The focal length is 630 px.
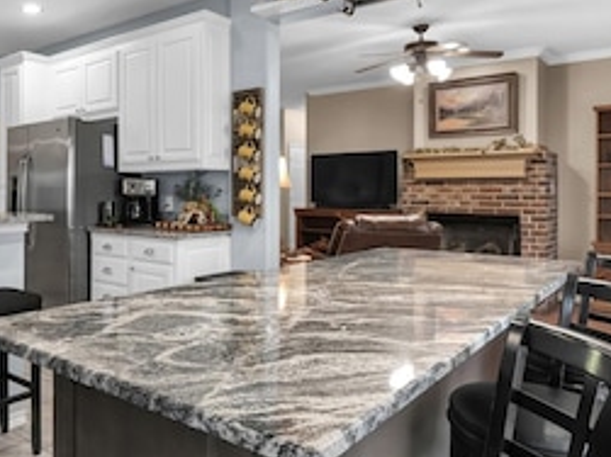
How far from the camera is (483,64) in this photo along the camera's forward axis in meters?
7.33

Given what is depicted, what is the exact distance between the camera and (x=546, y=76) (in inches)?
294

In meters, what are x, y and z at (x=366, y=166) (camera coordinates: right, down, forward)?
(0.64, -0.78, 8.30)

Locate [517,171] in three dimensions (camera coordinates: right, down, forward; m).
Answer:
(1.97, -0.59, 7.12)

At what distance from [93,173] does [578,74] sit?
5.29 meters

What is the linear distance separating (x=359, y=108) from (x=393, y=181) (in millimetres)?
1120

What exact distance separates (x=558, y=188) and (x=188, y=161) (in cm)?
456

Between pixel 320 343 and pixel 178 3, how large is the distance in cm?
399

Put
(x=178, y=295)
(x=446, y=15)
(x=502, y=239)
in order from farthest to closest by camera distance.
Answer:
(x=502, y=239) → (x=446, y=15) → (x=178, y=295)

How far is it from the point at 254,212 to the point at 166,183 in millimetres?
1072

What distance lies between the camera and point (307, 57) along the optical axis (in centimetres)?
677

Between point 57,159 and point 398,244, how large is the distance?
2.69 m

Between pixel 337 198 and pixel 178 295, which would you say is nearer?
pixel 178 295

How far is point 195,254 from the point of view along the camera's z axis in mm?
4323

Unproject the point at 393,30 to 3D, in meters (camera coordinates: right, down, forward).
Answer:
(0.71, -1.80, 6.05)

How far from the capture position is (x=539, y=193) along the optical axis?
7114 millimetres

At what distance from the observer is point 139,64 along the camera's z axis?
181 inches

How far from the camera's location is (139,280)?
14.4 ft

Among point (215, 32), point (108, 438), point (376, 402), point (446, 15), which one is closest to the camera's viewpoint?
point (376, 402)

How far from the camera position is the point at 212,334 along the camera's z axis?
1.34 m

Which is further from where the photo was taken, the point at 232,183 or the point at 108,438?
the point at 232,183

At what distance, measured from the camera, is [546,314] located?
3.53 metres

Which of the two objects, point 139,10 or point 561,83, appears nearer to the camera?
point 139,10
